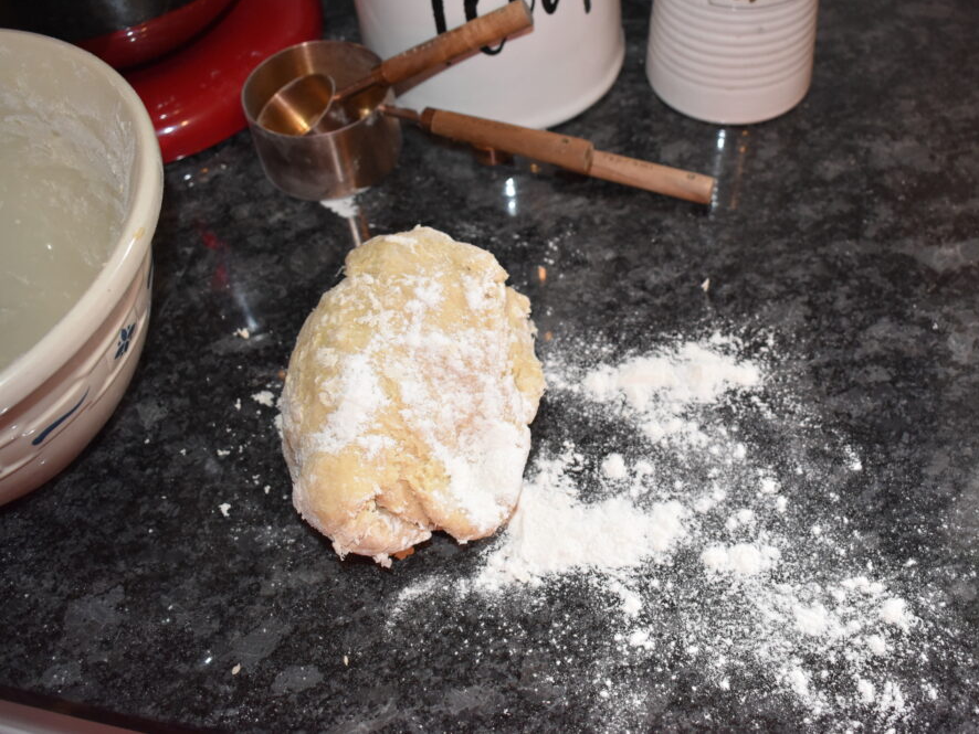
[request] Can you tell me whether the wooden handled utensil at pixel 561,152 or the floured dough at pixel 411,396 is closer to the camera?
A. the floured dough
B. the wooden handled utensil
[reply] A
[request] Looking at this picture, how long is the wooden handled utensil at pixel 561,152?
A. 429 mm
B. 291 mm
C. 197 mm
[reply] C
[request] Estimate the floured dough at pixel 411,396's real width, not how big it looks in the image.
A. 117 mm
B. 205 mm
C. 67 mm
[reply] A
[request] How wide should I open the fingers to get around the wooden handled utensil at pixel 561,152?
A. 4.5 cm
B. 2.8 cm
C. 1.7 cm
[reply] C
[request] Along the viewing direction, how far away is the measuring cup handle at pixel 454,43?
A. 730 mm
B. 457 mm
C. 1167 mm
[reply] A
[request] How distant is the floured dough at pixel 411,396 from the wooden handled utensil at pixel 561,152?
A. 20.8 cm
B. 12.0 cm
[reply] A
